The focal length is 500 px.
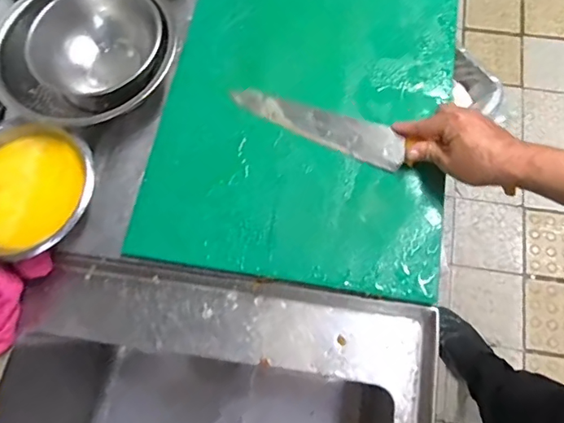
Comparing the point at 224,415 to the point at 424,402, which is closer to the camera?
the point at 424,402

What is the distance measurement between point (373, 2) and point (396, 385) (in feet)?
1.699

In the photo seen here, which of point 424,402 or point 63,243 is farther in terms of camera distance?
point 63,243

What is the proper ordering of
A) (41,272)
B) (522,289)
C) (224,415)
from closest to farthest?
(41,272)
(224,415)
(522,289)

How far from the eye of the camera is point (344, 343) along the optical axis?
61.2cm

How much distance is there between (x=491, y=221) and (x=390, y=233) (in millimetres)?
980

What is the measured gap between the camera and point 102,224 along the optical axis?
0.653 meters

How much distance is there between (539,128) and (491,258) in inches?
18.18

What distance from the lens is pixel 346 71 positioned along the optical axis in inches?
26.25

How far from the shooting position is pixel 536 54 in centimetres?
157.2

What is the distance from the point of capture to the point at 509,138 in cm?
51.2

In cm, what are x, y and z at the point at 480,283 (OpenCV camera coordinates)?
(57.8, 20.6, 142.7)

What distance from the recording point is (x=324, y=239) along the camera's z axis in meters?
0.614

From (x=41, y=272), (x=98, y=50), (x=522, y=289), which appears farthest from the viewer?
(x=522, y=289)

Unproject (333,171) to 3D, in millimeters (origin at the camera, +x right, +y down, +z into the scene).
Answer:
(67, -53, 631)

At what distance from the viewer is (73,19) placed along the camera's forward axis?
0.662m

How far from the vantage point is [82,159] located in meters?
0.625

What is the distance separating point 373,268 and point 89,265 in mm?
358

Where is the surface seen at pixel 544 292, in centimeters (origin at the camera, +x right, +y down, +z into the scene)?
(75.7, 23.1, 140.3)

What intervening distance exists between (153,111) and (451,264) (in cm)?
104.0

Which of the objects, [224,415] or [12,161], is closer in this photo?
[12,161]

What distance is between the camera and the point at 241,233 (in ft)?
2.038

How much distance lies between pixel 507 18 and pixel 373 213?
4.606ft
